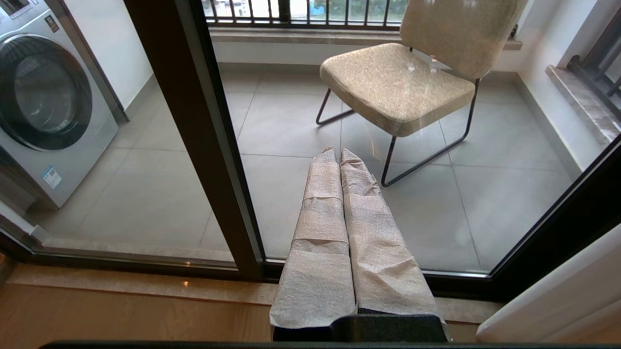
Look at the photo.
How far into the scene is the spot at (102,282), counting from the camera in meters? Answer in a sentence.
Looking through the camera, the spot at (102,282) is about 1.26 m away.
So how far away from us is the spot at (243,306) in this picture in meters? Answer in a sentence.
Along the camera's viewing axis, the spot at (243,306) is 1.21 m out.
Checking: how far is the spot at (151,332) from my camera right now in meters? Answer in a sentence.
The camera sees the spot at (151,332) at a depth of 1.14 m.
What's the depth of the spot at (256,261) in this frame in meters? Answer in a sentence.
Along the camera's viewing axis, the spot at (256,261) is 1.14 m out.
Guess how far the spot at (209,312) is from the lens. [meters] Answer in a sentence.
The distance from the camera to the spot at (209,312) is 1.19 m.
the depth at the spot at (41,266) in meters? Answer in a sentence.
The spot at (41,266) sits 1.30 m from the camera.
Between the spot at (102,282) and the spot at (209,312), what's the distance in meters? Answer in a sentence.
The vector from the spot at (102,282) to the spot at (209,312) has a length of 0.47 m.
